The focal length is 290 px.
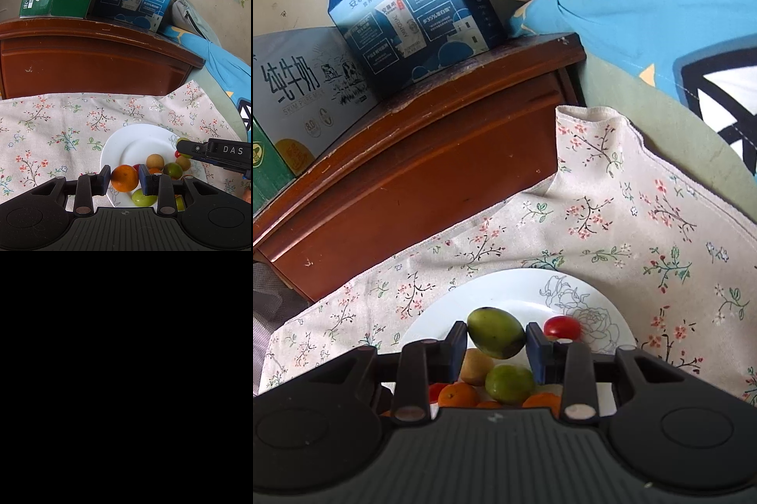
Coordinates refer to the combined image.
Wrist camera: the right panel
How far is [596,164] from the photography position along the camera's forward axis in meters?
0.261

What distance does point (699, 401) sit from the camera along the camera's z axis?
0.052 meters

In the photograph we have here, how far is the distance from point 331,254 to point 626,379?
1.199 feet

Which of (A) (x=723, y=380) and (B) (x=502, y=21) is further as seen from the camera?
(B) (x=502, y=21)

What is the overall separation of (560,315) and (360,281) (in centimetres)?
27.0

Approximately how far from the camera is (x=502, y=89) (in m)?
0.247

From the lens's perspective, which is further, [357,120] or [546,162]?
[357,120]

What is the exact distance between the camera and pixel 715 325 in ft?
0.527

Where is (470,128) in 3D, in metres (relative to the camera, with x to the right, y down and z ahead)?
(-0.034, -0.123, 0.267)

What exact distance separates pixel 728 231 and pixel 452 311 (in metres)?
0.225

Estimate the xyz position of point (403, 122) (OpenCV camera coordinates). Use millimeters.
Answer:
(-91, -119, 234)

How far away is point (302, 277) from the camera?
0.337 metres

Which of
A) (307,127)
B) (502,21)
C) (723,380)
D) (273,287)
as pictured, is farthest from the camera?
(273,287)

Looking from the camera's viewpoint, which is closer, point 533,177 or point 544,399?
point 544,399

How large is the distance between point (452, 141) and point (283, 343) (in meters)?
0.401

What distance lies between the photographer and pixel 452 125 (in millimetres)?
261

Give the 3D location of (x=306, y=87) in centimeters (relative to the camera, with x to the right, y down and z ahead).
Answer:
(-25.8, -22.1, 26.7)

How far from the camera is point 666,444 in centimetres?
4.2

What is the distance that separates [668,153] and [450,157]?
0.207m

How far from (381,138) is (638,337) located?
0.901 feet

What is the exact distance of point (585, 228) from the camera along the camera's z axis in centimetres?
27.4

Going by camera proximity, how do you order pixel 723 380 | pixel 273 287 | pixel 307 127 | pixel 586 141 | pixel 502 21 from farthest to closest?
1. pixel 273 287
2. pixel 502 21
3. pixel 307 127
4. pixel 586 141
5. pixel 723 380

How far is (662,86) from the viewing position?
13.6cm
